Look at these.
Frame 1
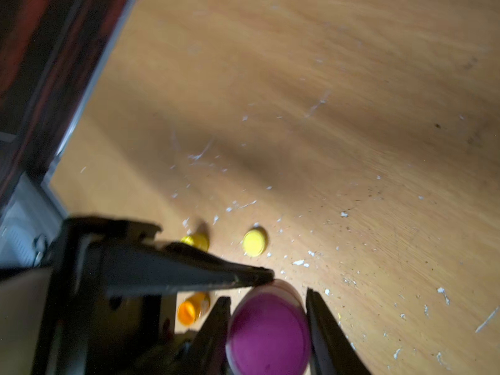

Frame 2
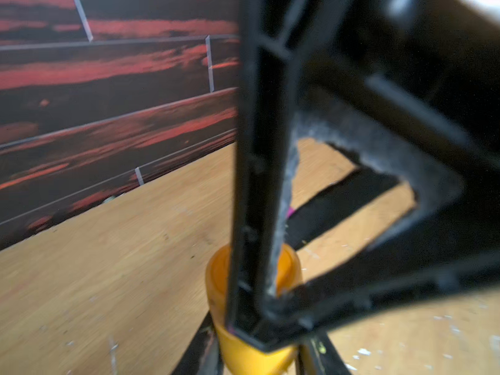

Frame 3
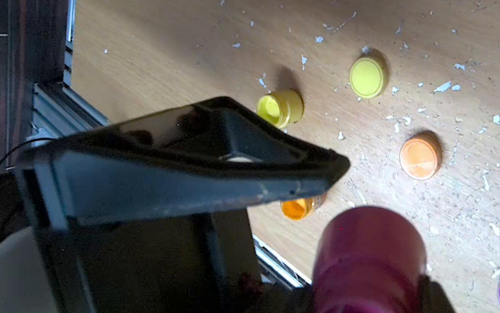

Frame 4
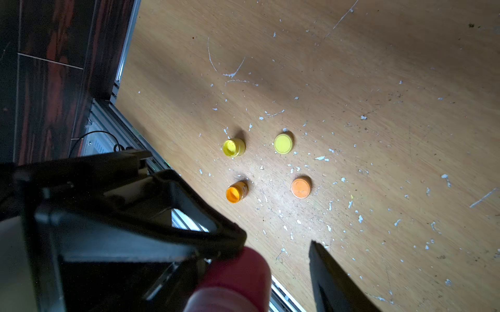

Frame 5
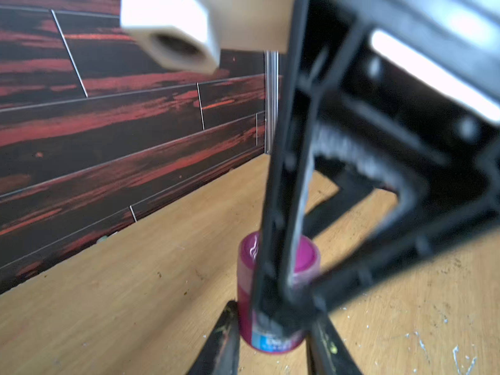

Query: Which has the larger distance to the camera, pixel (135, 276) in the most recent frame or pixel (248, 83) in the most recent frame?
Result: pixel (248, 83) in the most recent frame
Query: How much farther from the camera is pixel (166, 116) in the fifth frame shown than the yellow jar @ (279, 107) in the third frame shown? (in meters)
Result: 0.172 m
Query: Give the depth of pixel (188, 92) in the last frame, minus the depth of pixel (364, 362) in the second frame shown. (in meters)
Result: 0.296 m
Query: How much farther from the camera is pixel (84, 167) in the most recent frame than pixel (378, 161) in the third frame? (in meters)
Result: 0.117 m
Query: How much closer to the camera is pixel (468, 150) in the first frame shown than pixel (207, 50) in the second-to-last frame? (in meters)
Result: 0.145 m
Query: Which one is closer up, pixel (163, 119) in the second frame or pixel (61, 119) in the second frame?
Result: pixel (61, 119) in the second frame
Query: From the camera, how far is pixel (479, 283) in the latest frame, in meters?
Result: 0.320 m
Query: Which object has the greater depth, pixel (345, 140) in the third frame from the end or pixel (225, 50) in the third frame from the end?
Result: pixel (225, 50) in the third frame from the end
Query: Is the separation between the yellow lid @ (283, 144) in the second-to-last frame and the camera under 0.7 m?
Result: yep
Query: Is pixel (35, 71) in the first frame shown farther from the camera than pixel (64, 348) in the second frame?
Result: yep
